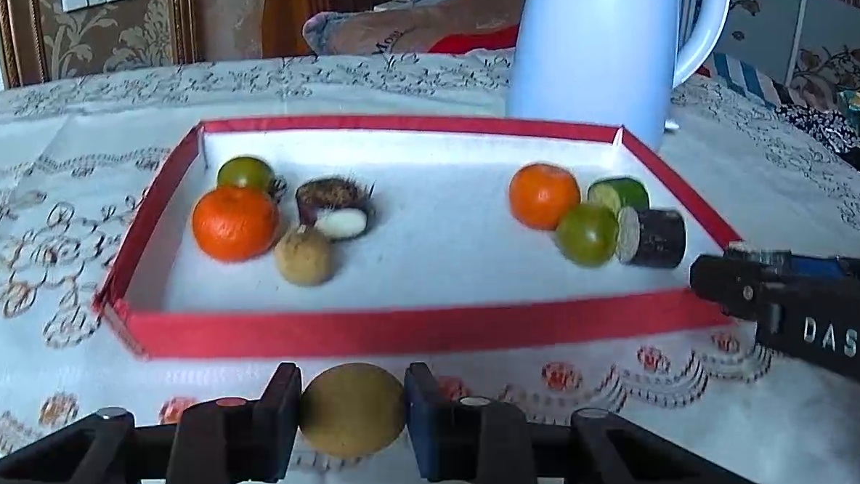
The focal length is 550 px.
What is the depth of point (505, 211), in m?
0.329
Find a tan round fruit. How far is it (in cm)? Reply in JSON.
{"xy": [355, 406], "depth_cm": 13.6}
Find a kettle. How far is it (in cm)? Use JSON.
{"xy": [597, 55], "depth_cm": 38.4}
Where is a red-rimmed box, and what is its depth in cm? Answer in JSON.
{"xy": [444, 272], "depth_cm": 27.9}
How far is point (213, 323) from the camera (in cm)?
20.2
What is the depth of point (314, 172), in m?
0.362
